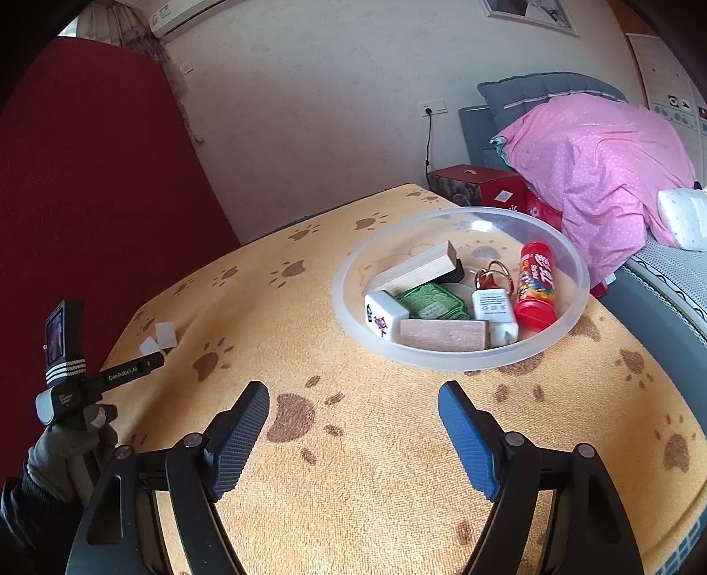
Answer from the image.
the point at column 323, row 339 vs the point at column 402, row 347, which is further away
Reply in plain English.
In terms of distance to the camera, between the point at column 323, row 339 and the point at column 402, row 347 the larger belongs to the point at column 323, row 339.
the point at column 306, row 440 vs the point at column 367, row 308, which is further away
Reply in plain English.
In terms of distance to the camera, between the point at column 306, row 440 and the point at column 367, row 308 the larger belongs to the point at column 367, row 308.
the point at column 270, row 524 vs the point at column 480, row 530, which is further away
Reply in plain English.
In terms of distance to the camera, between the point at column 270, row 524 and the point at column 480, row 530 the larger belongs to the point at column 270, row 524.
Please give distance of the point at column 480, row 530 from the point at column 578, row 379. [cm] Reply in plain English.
A straight line from the point at column 480, row 530 to the point at column 578, row 379 would be 11.3 cm long.
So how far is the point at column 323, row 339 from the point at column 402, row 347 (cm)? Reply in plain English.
The point at column 402, row 347 lies at a distance from the point at column 323, row 339 of about 10.1 cm.
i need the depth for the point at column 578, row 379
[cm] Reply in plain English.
The point at column 578, row 379 is at a depth of 13.1 cm.
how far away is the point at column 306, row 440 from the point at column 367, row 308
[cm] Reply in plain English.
The straight-line distance between the point at column 367, row 308 and the point at column 306, row 440 is 11.1 cm.
